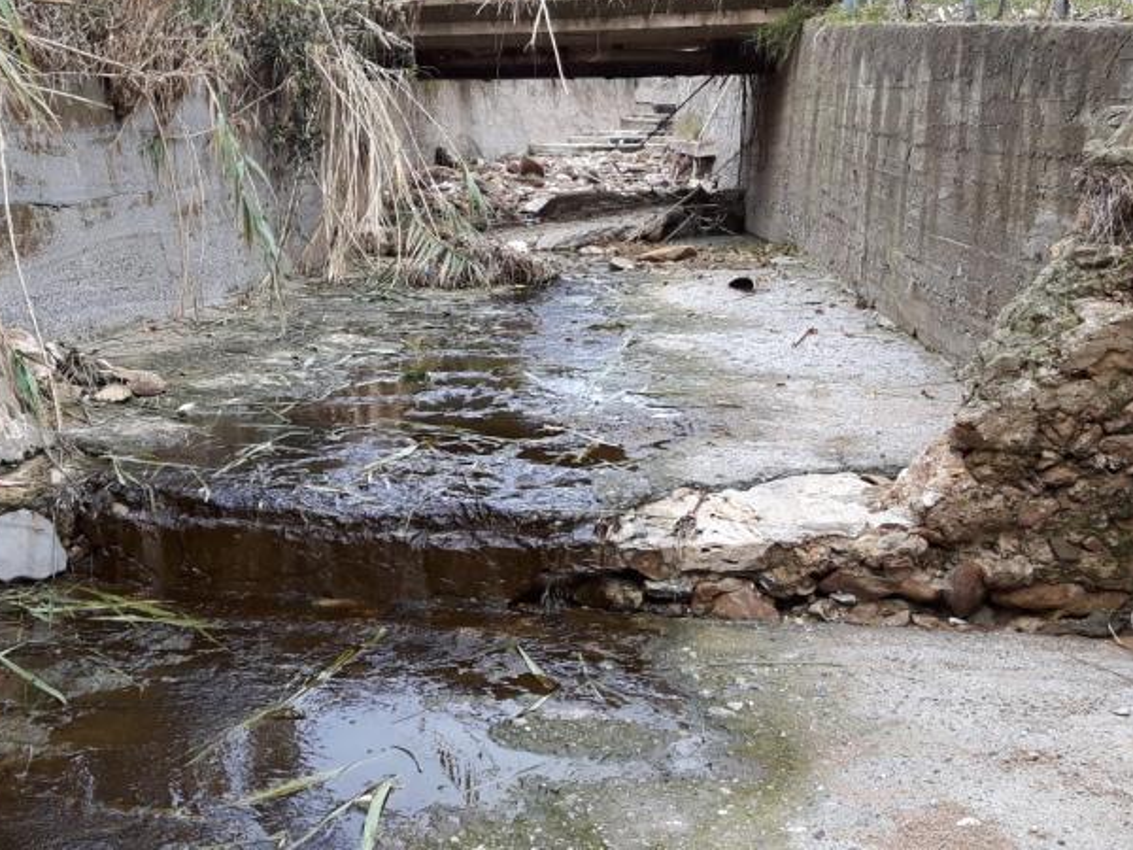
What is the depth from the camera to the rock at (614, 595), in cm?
347.9
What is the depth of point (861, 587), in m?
3.389
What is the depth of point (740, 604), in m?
3.396
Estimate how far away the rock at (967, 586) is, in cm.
332.8
